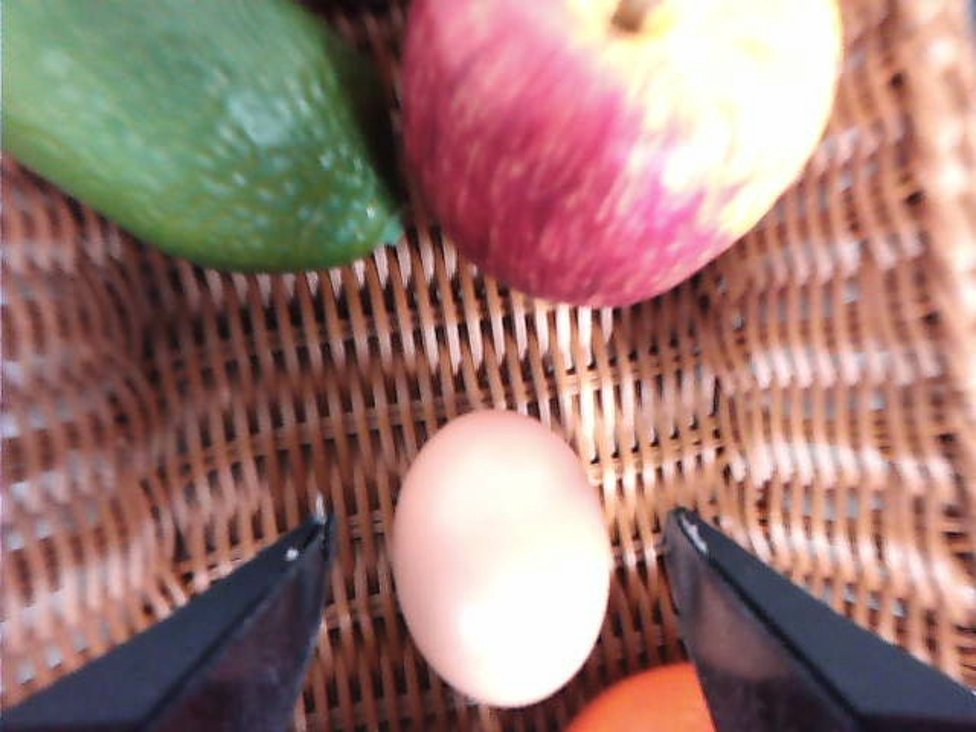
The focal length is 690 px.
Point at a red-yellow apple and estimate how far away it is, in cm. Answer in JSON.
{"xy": [598, 144], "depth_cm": 9.4}
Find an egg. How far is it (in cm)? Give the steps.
Position in the image: (504, 560)
Endpoints: (392, 558), (610, 558)
Span in the image = 610 - 392 = 218 px
Physical span ≈ 4.3 cm
Distance = focal length × physical span / span in the image = 690 × 4.3 / 218 = 13.6 cm
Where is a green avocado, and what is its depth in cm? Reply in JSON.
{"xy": [221, 125], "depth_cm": 10.7}
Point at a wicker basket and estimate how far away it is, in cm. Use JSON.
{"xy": [787, 395], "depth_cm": 15.3}
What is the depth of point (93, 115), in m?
0.10
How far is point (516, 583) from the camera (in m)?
0.12
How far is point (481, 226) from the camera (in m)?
0.11
